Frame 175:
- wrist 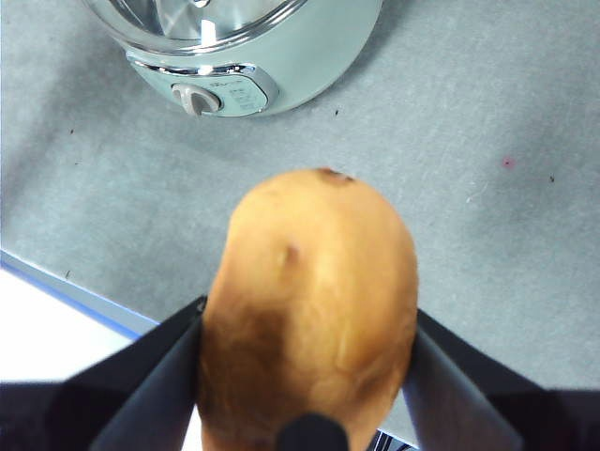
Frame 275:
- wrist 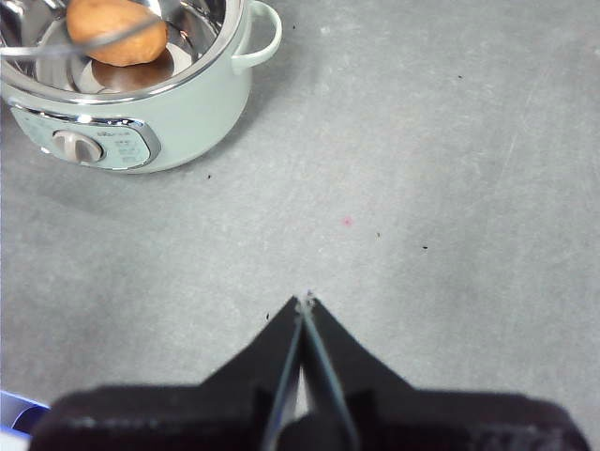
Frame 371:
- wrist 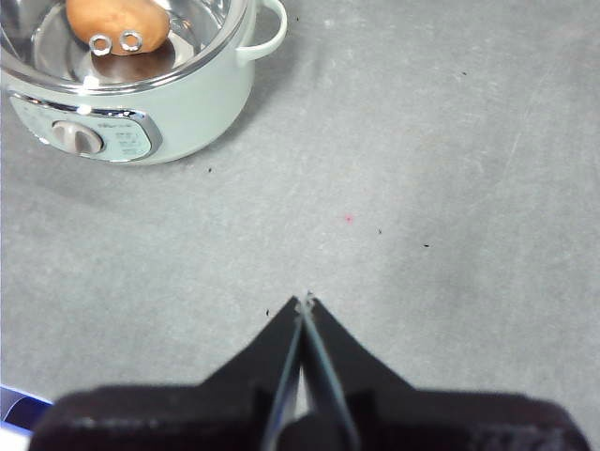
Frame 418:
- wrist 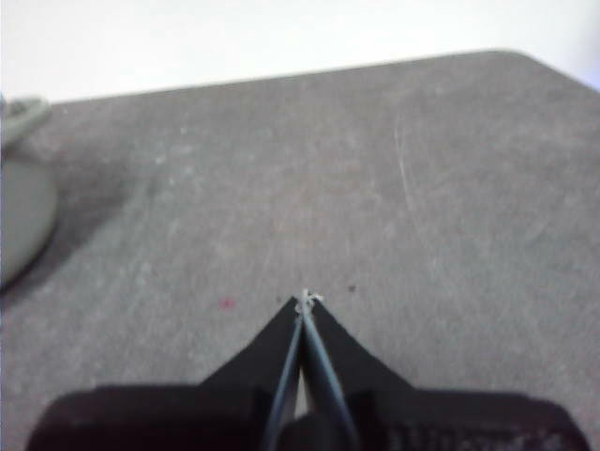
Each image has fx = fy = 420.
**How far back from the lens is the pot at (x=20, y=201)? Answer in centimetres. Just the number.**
32.3

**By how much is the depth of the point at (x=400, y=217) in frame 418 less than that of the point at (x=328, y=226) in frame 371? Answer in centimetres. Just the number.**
9.0

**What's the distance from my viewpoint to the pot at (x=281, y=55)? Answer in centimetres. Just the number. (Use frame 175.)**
32.0

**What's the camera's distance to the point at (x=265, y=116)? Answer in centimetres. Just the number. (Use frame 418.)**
58.7

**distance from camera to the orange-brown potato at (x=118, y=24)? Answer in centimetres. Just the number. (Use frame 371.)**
38.5

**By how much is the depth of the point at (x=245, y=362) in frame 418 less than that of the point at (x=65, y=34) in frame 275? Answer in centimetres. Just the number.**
35.1

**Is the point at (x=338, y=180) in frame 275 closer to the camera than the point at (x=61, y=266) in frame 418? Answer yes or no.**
no

